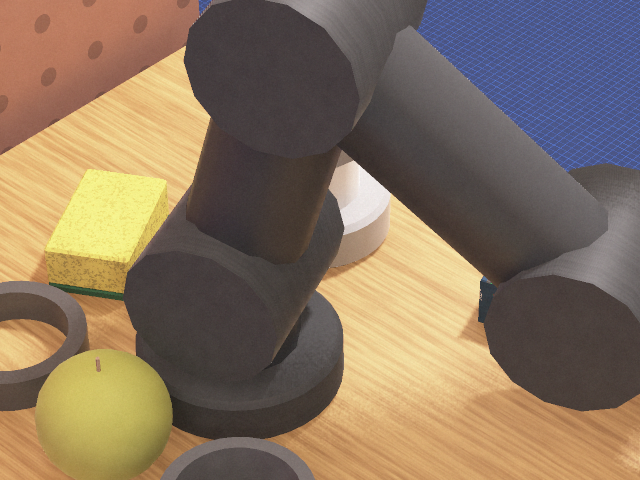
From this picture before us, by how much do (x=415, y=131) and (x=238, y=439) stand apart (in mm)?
224

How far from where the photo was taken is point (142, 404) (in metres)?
1.172

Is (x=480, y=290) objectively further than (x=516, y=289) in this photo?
Yes

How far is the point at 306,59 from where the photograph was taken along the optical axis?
3.393ft

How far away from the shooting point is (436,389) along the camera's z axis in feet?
4.175

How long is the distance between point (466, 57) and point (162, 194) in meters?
1.793

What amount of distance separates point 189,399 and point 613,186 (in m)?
0.291

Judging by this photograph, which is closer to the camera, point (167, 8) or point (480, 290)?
point (480, 290)

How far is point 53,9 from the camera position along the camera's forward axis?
148.9cm

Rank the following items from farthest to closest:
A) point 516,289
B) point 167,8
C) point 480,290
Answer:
point 167,8 → point 480,290 → point 516,289

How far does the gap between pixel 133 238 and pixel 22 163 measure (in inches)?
6.61

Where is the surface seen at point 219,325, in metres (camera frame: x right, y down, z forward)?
(-0.060, 0.051, 1.185)

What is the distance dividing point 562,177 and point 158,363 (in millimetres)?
288

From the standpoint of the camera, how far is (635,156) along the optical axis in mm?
2918

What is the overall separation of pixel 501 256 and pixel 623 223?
0.078 m

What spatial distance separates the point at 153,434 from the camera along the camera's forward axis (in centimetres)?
117.8

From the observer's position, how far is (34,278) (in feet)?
4.465

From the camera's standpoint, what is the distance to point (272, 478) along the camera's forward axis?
117.7cm

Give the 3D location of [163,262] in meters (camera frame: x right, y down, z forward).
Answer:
(-0.093, 0.013, 1.170)

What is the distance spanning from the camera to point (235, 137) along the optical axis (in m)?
1.087

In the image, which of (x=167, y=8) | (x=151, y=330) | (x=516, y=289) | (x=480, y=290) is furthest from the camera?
(x=167, y=8)

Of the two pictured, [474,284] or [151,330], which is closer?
[151,330]

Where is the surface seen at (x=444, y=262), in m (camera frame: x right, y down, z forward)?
(0.086, 0.016, 1.370)
